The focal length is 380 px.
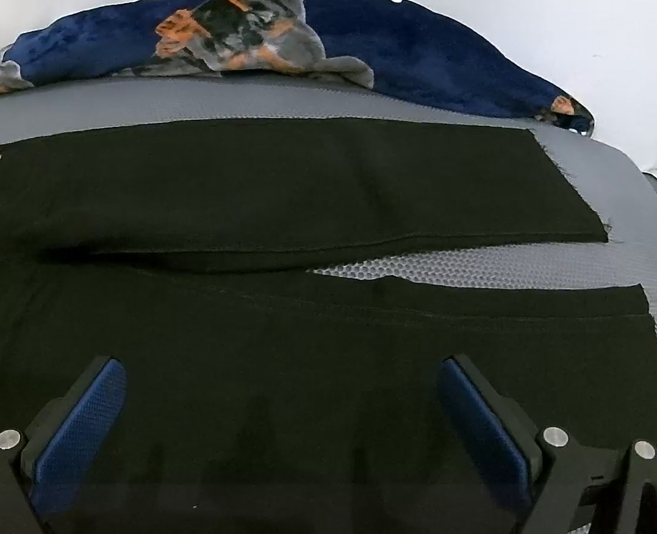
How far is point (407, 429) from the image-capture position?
20.5 cm

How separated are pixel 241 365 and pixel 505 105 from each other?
1.539 feet

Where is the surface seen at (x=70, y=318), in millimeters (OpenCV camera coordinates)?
(-176, 38, 214)

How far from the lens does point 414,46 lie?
15.86 inches

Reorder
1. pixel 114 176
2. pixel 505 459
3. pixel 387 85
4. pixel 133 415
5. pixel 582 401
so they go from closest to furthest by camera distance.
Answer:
pixel 505 459
pixel 133 415
pixel 582 401
pixel 114 176
pixel 387 85

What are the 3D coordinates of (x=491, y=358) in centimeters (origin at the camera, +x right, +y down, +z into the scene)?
(11.4, 6.3, 23.9)

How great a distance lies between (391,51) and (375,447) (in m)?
0.418

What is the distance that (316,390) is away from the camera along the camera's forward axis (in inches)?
8.44

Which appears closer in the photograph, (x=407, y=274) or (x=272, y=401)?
(x=272, y=401)

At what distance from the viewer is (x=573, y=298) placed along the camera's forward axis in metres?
0.279

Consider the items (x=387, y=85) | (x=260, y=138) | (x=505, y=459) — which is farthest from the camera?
(x=387, y=85)

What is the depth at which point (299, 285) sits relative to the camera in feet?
0.845

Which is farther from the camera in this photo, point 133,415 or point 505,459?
point 133,415

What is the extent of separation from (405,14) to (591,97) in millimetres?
382

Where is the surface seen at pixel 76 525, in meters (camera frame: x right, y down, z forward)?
(-0.132, 0.147, 0.136)

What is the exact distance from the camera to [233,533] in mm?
157

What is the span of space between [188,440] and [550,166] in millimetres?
468

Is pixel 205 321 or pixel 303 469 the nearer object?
pixel 303 469

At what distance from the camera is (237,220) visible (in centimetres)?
28.1

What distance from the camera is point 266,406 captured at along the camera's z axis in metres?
0.205

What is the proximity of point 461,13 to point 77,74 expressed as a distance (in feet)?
1.901

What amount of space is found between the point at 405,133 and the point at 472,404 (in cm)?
35.5

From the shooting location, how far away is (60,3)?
395 mm
